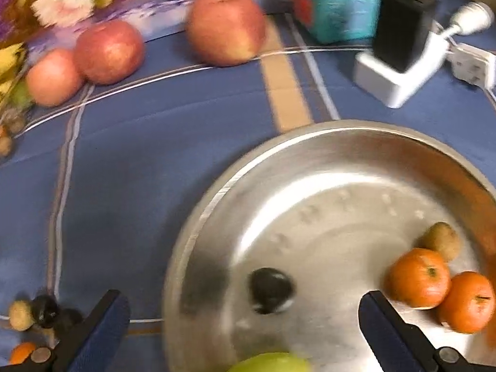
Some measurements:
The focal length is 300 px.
Q1. If the picture were gradually cropped from its left side, which of the dark plum or the white power strip would survive longer?
A1. The white power strip.

Q2. A caption banner slides in from one edge of the photo. From which edge, bottom or top, must it come to cover the white power strip before the dark plum?
A2. Top.

Q3. To drag a cursor across this photo from the dark plum to the white power strip, which way would you move the mouse, right or left?
A3. Right.

Q4. Which side, left or right, should the arm veer to avoid clipping the steel bowl @ (339, 150)?
A4. Left.

Q5. If a scanner read this picture from top to bottom, which of the dark plum or the white power strip would get scanned last?
A5. The dark plum.

